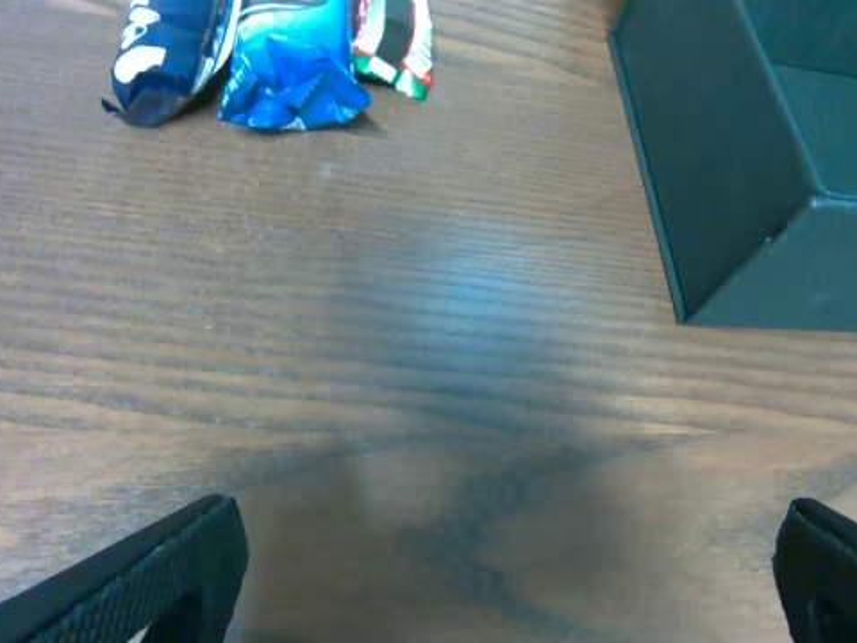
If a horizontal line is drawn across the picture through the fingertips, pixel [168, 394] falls above it.
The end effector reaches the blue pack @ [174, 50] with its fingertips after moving 118 millimetres left, 69 millimetres up and 155 millimetres forward.
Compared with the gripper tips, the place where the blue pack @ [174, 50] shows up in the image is higher.
